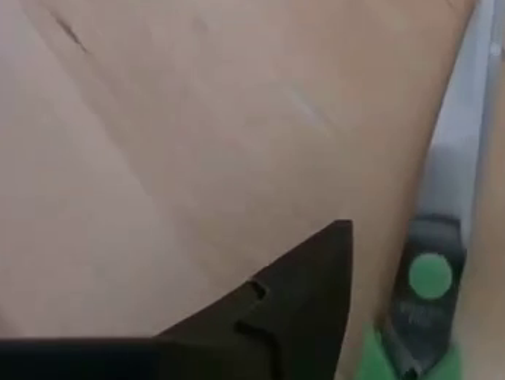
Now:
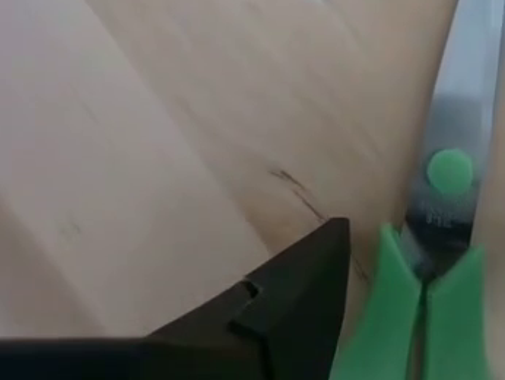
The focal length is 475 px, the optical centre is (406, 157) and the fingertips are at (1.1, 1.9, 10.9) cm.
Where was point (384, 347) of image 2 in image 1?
out of view
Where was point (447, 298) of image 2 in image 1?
out of view
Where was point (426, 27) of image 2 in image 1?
[410, 138]
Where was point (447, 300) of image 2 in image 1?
out of view
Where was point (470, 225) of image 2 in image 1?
[449, 324]
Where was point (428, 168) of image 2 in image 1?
[409, 273]
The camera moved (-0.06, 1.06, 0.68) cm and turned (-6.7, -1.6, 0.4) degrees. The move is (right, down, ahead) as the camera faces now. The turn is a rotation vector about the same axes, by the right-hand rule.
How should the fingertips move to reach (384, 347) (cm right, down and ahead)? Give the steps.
In image 1: out of view, so can't triangulate
Estimated depth ≈ 9.3 cm
Right of the camera = (x - centre x) * depth / focal length = (384 - 406) * 9.3 / 475 = -0.4 cm
Down from the camera = (y - centre y) * depth / focal length = (347 - 157) * 9.3 / 475 = 3.7 cm
From the fingertips = (right, down, depth) - fingertips = (-0.4, 3.7, 9.3) - (1.1, 1.9, 10.9) = (-1.5, 1.8, -1.6) cm
Between the fingers? maybe
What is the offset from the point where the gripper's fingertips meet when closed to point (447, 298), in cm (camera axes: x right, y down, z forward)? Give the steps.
In image 1: out of view, so can't triangulate
Estimated depth ≈ 9.4 cm
Right of the camera = (x - centre x) * depth / focal length = (447 - 406) * 9.4 / 475 = 0.8 cm
Down from the camera = (y - centre y) * depth / focal length = (298 - 157) * 9.4 / 475 = 2.8 cm
From the fingertips = (right, down, depth) - fingertips = (0.8, 2.8, 9.4) - (1.1, 1.9, 10.9) = (-0.3, 0.9, -1.5) cm
Between the fingers? yes
